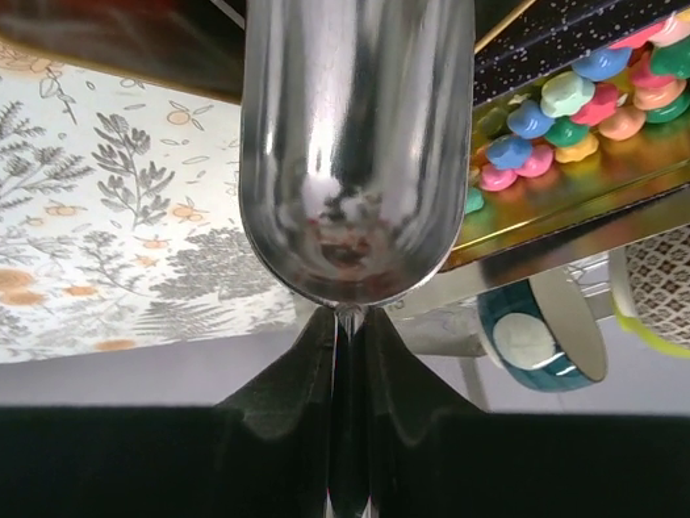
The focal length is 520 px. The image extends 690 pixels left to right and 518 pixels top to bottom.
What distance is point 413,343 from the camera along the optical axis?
23.85 inches

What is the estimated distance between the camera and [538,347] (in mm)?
340

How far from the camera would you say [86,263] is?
340 mm

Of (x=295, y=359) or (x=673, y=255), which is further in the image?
(x=673, y=255)

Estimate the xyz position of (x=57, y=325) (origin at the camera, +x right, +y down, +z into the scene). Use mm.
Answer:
(-246, 57, 445)

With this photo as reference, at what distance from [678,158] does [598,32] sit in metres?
0.170

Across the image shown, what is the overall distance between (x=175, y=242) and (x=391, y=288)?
0.248m

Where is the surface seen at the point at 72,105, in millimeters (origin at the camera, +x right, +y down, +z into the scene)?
(-107, -60, 202)

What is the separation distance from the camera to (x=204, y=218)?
31.5 centimetres

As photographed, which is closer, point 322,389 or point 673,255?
point 322,389

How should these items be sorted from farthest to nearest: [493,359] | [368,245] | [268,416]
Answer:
[493,359] → [368,245] → [268,416]

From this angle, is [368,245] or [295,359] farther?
[368,245]

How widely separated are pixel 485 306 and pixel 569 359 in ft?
0.217

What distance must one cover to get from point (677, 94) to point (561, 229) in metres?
0.090

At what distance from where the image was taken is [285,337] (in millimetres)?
670

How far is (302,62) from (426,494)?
0.335ft

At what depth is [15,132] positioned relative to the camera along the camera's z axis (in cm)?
20.9

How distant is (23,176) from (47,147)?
29mm

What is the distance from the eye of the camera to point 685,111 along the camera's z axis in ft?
0.881

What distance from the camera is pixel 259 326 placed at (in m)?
0.594

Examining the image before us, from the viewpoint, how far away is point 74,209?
27.4 cm

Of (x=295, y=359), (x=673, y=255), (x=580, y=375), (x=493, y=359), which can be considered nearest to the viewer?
(x=295, y=359)

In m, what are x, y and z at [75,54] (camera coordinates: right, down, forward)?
(-0.060, -0.046, 0.115)
